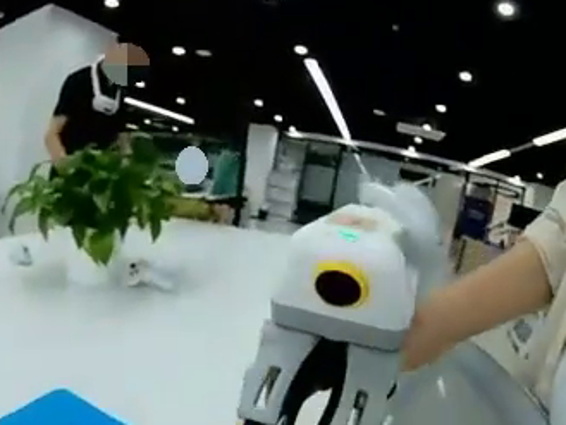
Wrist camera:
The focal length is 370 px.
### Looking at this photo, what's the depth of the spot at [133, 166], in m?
0.700

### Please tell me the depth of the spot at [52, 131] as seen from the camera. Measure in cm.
137.2

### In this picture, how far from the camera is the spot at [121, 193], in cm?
66.5

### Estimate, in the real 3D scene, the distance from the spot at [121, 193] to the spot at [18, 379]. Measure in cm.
41.4

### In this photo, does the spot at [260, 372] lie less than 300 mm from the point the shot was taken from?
yes

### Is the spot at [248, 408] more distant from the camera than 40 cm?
no

